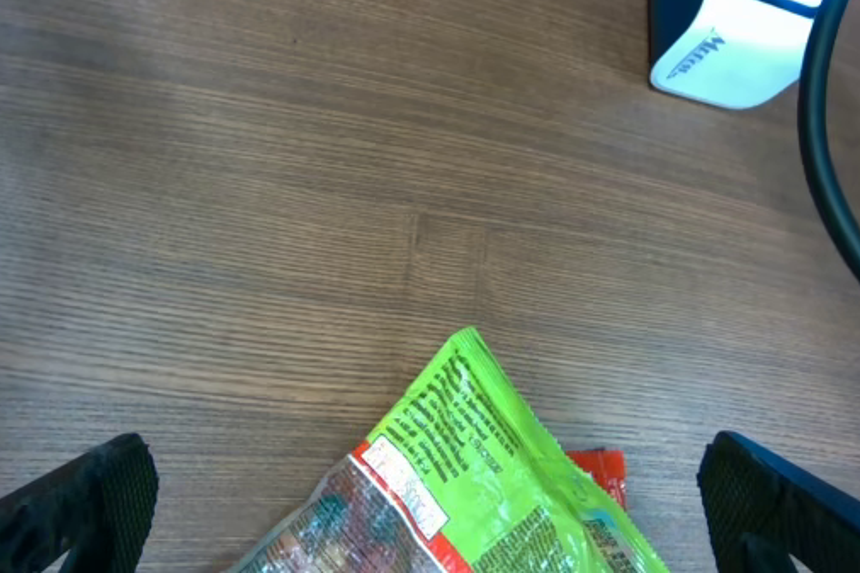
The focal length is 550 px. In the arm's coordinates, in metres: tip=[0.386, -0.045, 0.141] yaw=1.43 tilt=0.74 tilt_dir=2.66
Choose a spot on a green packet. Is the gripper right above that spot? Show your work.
Green packet: at (458, 495)
Going straight down, the gripper lands at: (322, 425)
Offset right in the picture ≈ 0.053 m
Offset up in the picture ≈ -0.027 m
Picture right, in the arm's axes = (cos(yaw), sin(yaw)) = (cos(1.43), sin(1.43)) = (0.140, 0.990)
Picture up, in the arm's axes = (-sin(yaw), cos(yaw)) = (-0.990, 0.140)
Move = offset right × picture right + offset up × picture up = 0.053 × (0.140, 0.990) + (-0.027) × (-0.990, 0.140) = (0.034, 0.049) m
New position = tip + move = (0.386, -0.045) + (0.034, 0.049) = (0.420, 0.004) m
Length of the move = √(0.034² + 0.049²) = 0.060 m
Lined up (within 0.02 m)? 0.060 ≥ 0.02, so no
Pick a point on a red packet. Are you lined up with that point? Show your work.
Red packet: at (602, 463)
Going straight down, the gripper lands at: (322, 425)
Offset right in the picture ≈ 0.136 m
Offset up in the picture ≈ -0.018 m
Picture right, in the arm's axes = (cos(yaw), sin(yaw)) = (cos(1.43), sin(1.43)) = (0.140, 0.990)
Picture up, in the arm's axes = (-sin(yaw), cos(yaw)) = (-0.990, 0.140)
Move = offset right × picture right + offset up × picture up = 0.136 × (0.140, 0.990) + (-0.018) × (-0.990, 0.140) = (0.037, 0.132) m
New position = tip + move = (0.386, -0.045) + (0.037, 0.132) = (0.423, 0.087) m
Length of the move = √(0.037² + 0.132²) = 0.137 m
Lined up (within 0.02 m)? 0.137 ≥ 0.02, so no
